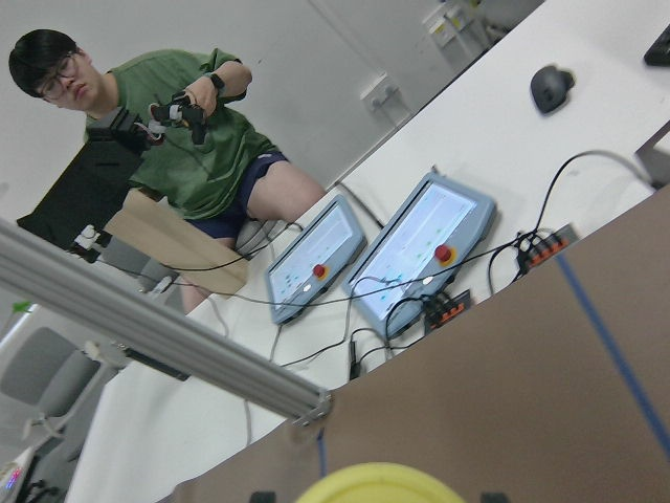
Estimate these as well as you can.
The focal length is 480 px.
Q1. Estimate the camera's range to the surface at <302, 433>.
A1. 72.2 centimeters

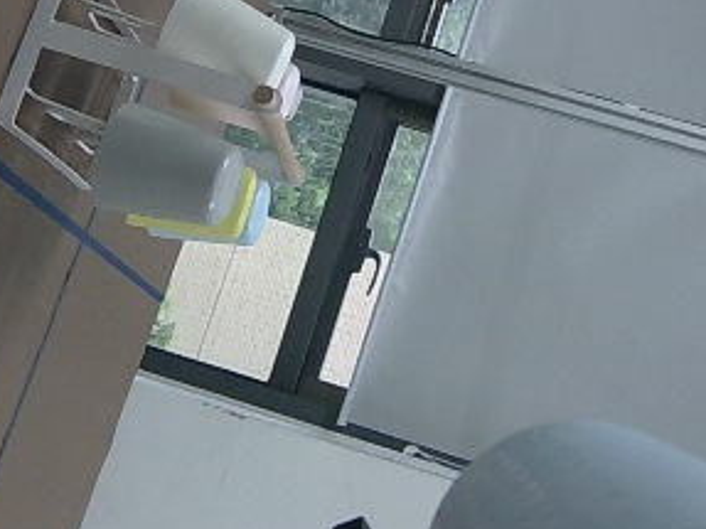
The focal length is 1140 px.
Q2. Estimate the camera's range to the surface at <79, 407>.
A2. 118.5 centimeters

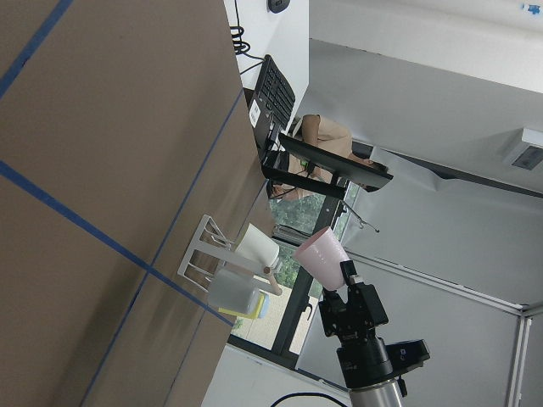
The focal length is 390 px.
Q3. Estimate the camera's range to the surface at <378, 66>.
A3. 230.5 centimeters

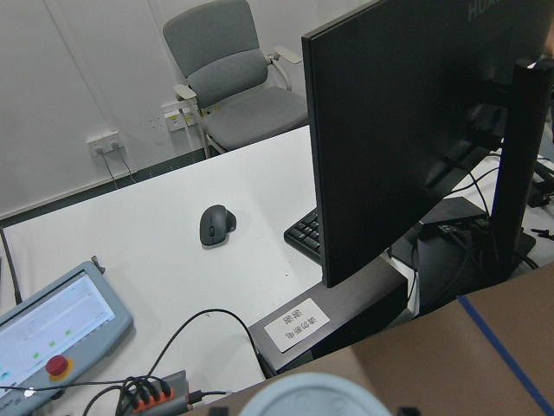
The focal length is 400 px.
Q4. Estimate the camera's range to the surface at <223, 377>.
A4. 59.1 centimeters

